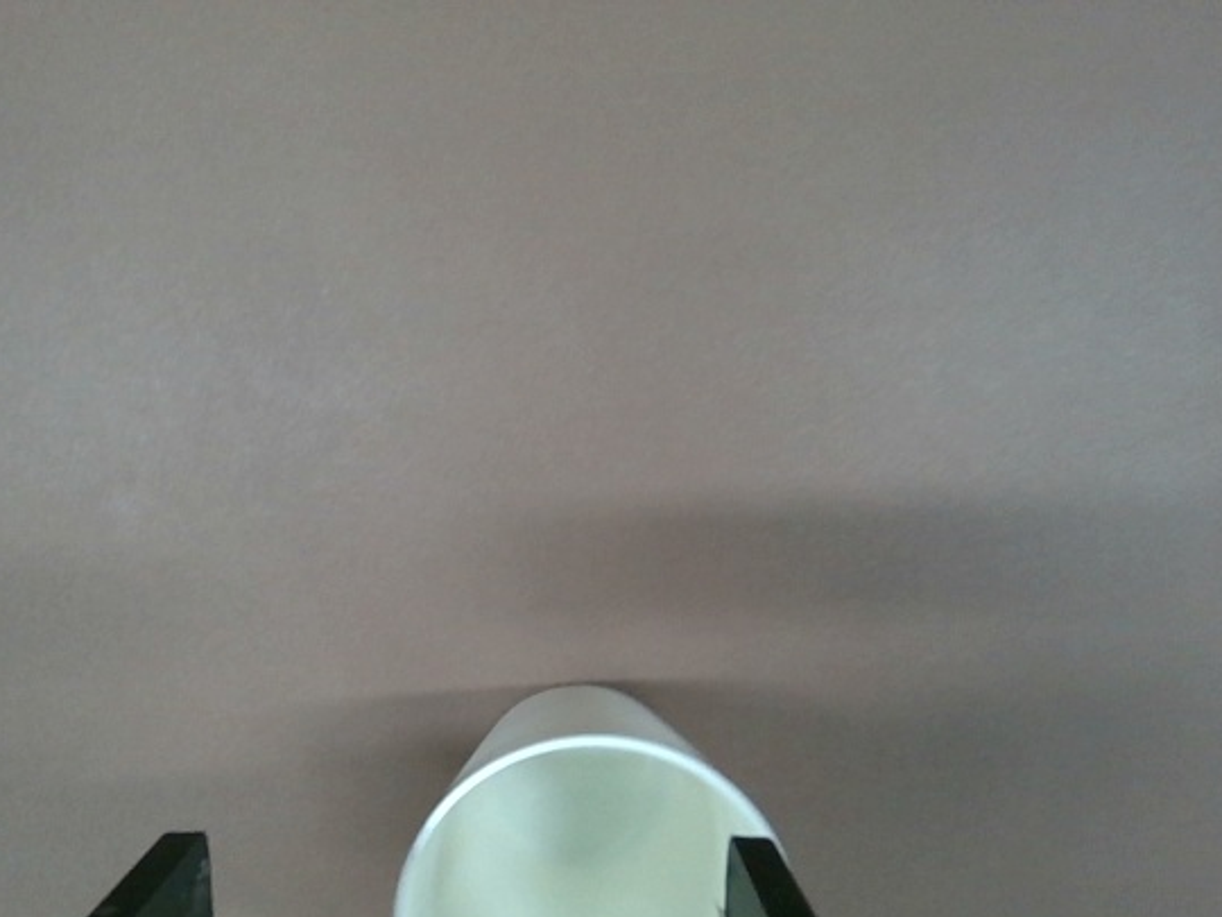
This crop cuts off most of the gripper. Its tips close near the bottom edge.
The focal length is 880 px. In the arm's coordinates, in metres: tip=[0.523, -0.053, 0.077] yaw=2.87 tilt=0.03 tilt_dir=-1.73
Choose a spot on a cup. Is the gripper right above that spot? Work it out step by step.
Cup: pixel (557, 895)
Going straight down, the gripper lands at: (488, 755)
Gap right in the picture ~ 0.018 m
Gap up in the picture ~ -0.035 m
Picture right, in the arm's axes = (cos(yaw), sin(yaw)) = (cos(2.87), sin(2.87)) = (-0.963, 0.268)
Picture up, in the arm's axes = (-sin(yaw), cos(yaw)) = (-0.268, -0.963)
Move = gap right * picture right + gap up * picture up = 0.018 * (-0.963, 0.268) + (-0.035) * (-0.268, -0.963) = (-0.008, 0.039) m
Goal = tip + move = (0.523, -0.053) + (-0.008, 0.039) = (0.515, -0.014) m
Length of the move = sqrt((-0.008)**2 + 0.039**2) = 0.040 m
Lined up (within 0.02 m)? 0.040 >= 0.02, so no
